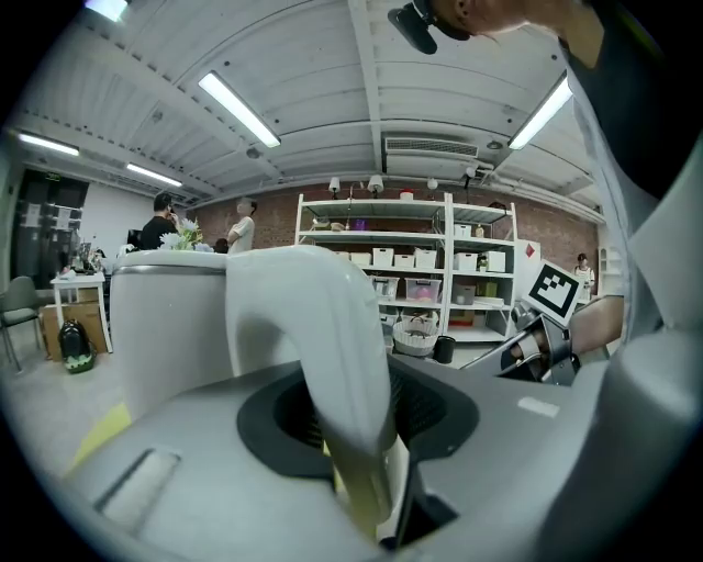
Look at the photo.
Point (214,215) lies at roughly 11 ft from the camera.
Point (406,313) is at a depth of 7 ft.
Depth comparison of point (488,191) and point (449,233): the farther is point (488,191).
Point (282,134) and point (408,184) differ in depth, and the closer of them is point (282,134).
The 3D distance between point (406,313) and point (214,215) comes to 15 ft.
